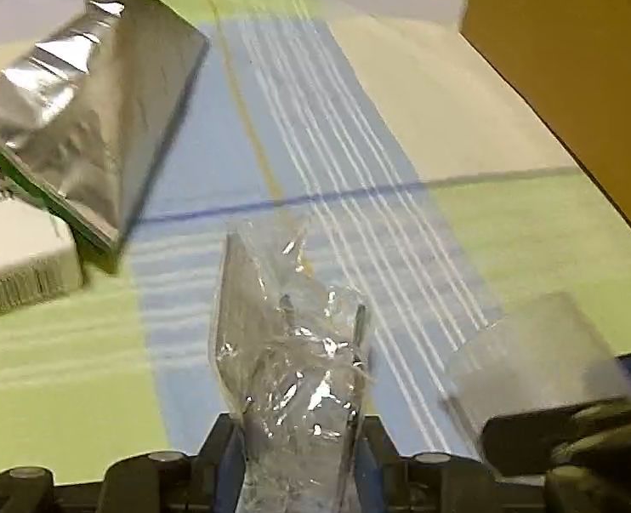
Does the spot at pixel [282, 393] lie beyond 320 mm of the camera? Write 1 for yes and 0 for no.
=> 0
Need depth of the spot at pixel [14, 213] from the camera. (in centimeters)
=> 22.5 cm
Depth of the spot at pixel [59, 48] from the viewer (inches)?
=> 9.5 in
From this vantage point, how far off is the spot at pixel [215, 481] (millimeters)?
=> 107 mm
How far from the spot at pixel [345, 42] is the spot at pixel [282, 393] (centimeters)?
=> 31.1 cm
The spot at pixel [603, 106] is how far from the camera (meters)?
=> 0.320 m
